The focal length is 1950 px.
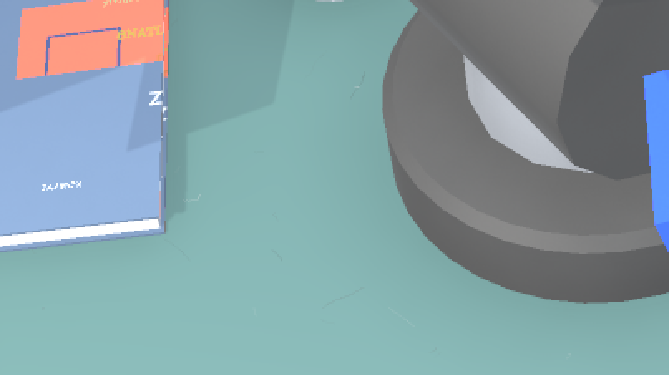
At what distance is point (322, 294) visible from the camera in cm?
64.8

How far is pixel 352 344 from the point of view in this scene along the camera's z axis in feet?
2.081

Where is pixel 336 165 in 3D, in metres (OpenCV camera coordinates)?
(0.001, -0.008, 0.682)

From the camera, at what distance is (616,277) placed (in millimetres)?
616

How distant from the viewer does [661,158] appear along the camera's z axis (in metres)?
0.484

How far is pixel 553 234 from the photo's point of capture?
608 millimetres

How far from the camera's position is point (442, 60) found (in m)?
0.658

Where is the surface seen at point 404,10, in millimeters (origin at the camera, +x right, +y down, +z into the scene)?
(26, -65, 723)

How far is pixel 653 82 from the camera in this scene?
0.502 meters

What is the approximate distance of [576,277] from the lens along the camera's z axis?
0.617 meters

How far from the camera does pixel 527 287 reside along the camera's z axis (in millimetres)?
629
